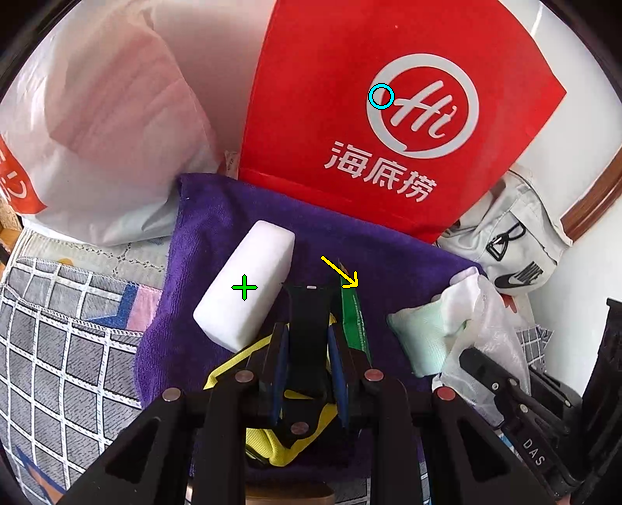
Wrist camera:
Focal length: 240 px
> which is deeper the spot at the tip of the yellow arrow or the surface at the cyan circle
spot at the tip of the yellow arrow
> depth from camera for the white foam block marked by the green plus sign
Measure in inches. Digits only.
5.2
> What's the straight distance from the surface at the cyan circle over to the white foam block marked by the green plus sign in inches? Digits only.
5.9
